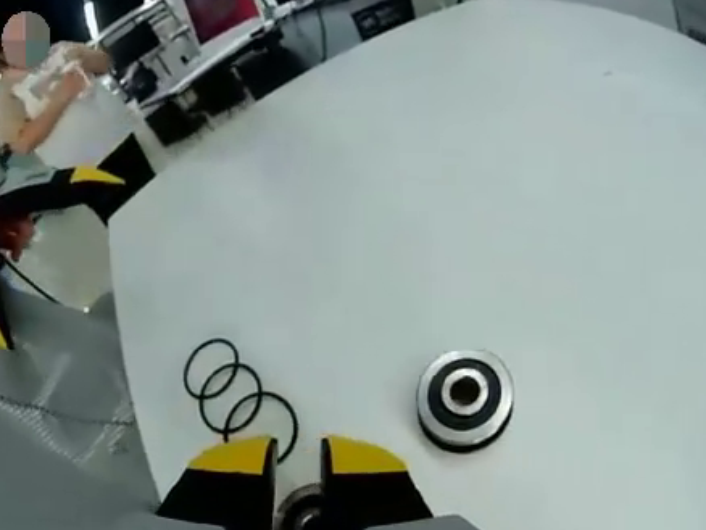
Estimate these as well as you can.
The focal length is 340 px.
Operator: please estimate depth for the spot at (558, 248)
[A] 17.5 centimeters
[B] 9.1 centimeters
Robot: [A]
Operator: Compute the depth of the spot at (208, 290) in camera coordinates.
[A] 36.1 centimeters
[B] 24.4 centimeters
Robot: [B]
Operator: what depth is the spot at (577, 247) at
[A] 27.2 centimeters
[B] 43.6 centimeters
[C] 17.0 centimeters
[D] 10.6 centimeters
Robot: [C]
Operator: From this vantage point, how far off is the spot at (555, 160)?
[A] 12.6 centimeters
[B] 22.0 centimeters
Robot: [B]
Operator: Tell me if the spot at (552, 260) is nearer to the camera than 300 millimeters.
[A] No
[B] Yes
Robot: [B]
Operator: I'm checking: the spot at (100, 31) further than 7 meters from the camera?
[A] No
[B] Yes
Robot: [A]
